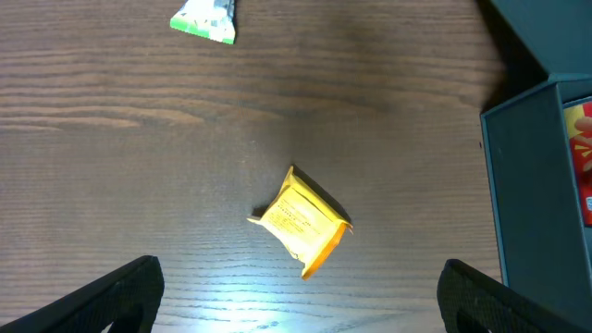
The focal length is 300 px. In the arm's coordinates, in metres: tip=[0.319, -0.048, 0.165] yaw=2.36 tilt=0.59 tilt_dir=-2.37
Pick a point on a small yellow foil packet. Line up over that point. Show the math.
Small yellow foil packet: at (301, 220)
Spot straight below the gripper: (294, 233)
Offset right in the image ≈ 0.005 m
Offset up in the image ≈ 0.011 m
Image right, in the arm's axes = (cos(yaw), sin(yaw)) = (cos(2.36), sin(2.36)) = (-0.710, 0.704)
Image up, in the arm's axes = (-sin(yaw), cos(yaw)) = (-0.704, -0.710)
Move = offset right * image right + offset up * image up = 0.005 * (-0.710, 0.704) + 0.011 * (-0.704, -0.710) = (-0.011, -0.004) m
New position = tip + move = (0.319, -0.048) + (-0.011, -0.004) = (0.308, -0.052) m
Length of the move = sqrt((-0.011)^2 + (-0.004)^2) = 0.012 m
Lined up before the move (within 0.02 m)? 0.012 < 0.02, so yes
